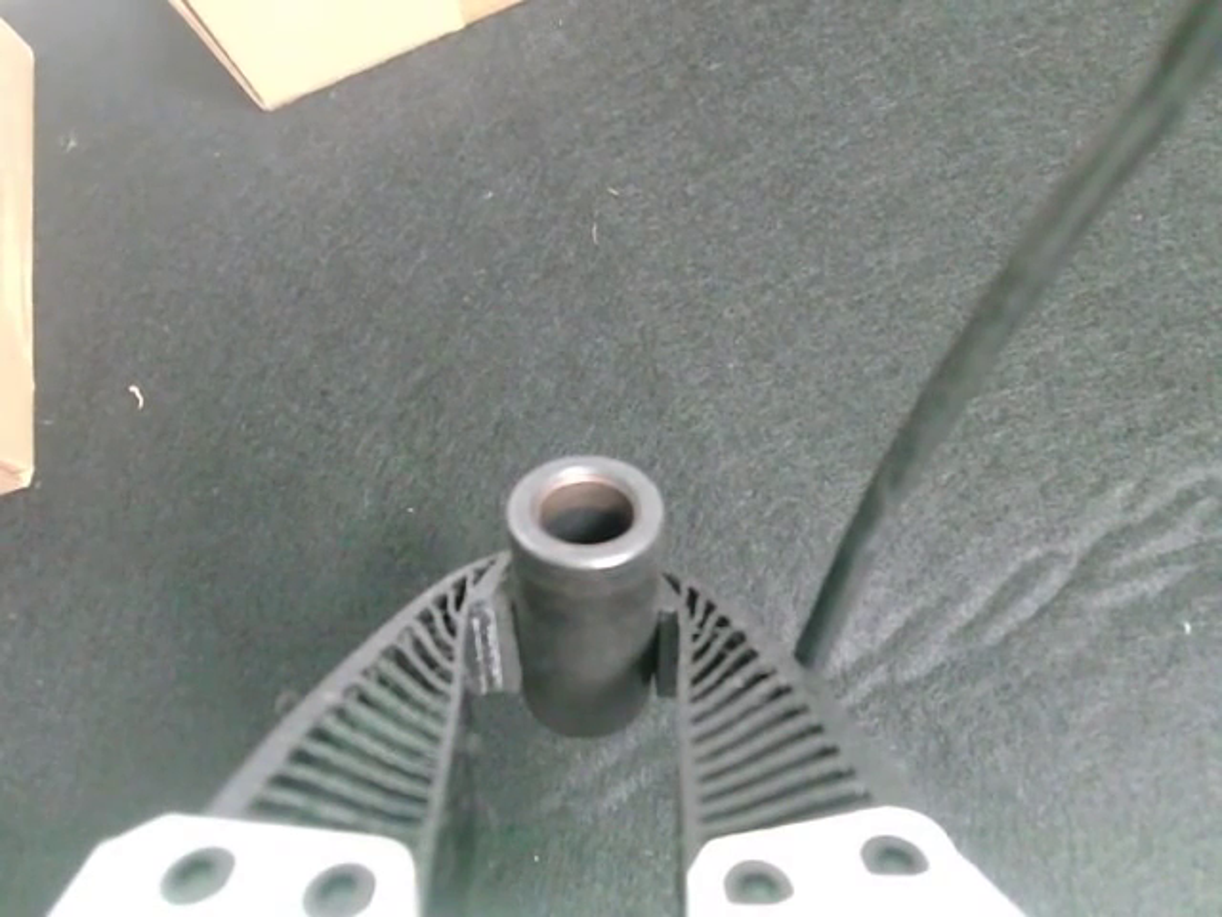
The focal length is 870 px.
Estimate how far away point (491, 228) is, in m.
0.209
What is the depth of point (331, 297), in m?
0.211
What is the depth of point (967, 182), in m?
0.189
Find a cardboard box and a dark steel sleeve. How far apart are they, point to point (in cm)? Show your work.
Cardboard box: at (287, 48), depth ≈ 21.8 cm
Dark steel sleeve: at (583, 516), depth ≈ 11.7 cm
Offset in the image plane ≈ 13.3 cm
Depth offset = 21.8 − 11.7 = 10.1 cm
Total distance = √(offset in the image plane² + depth offset²) = √(13.3² + 10.1²) = 16.7 cm
